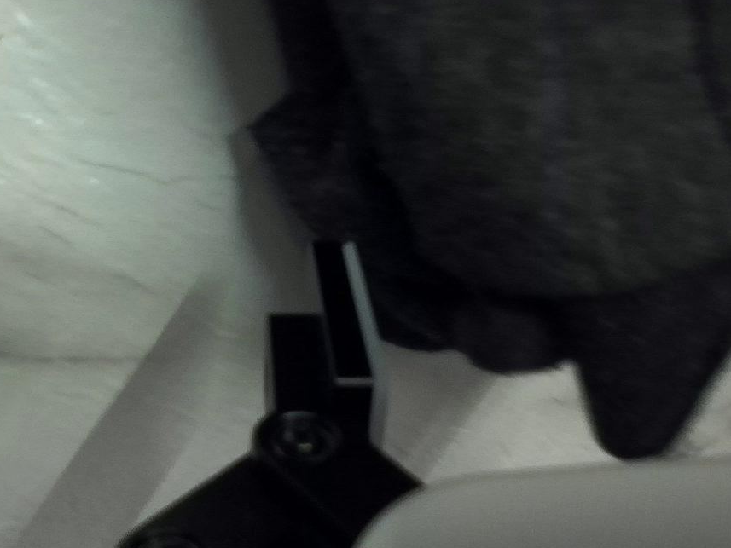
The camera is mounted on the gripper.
Compare the depth of the point at (255, 169) and the point at (375, 496). Which is farther?
Answer: point at (255, 169)
Let me know the depth of the point at (231, 517). (in cm) A rough figure will do.
Answer: 10
Does the point at (642, 472) appear deeper in the image than the point at (410, 159)? True or false?
Answer: False.
Figure out the depth difference between the point at (693, 19) and the closer point at (569, 475)
(in cm) A rough figure will do.
Answer: 6
The point at (410, 159) and the point at (642, 472): distance? (in cm) A rough figure will do.
Answer: 7
Now find how far the point at (569, 475) is from the point at (231, 517). (in cm) A rough figure will do.
Answer: 4
